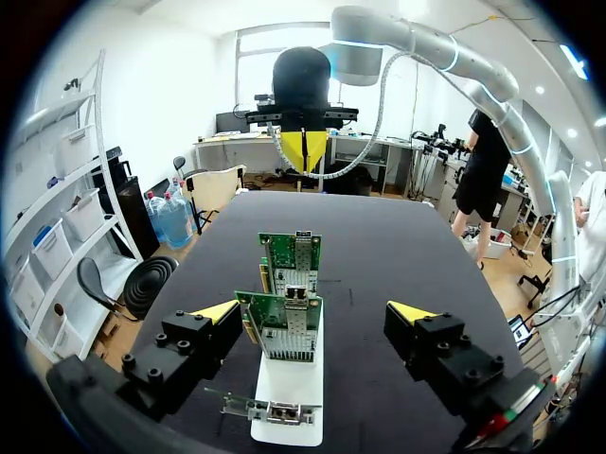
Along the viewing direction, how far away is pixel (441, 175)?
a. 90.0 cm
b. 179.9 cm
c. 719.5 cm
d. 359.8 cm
b. 179.9 cm
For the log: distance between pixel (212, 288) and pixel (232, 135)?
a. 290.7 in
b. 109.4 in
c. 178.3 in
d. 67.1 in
b. 109.4 in
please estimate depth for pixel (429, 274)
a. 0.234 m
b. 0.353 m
b. 0.353 m
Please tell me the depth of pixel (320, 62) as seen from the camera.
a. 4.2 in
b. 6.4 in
b. 6.4 in
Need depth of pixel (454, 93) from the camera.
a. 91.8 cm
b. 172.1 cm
b. 172.1 cm
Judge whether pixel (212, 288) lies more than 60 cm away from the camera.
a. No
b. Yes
a. No
